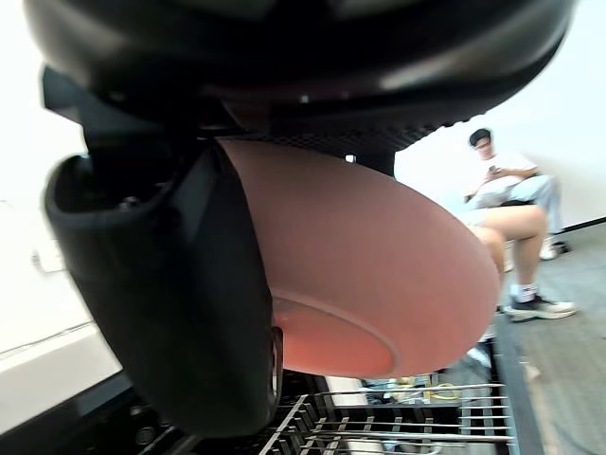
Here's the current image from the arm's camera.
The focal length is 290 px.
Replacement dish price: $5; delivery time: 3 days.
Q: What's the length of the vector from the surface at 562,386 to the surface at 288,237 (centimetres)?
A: 134.0
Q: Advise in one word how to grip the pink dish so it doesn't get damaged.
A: Gently
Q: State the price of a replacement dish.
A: A replacement dish costs $5.
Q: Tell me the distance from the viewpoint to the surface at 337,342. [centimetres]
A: 12.6
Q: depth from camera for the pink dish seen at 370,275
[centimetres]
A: 8.2
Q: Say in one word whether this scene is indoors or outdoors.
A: Indoors
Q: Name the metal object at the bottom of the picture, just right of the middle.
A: A wire rack
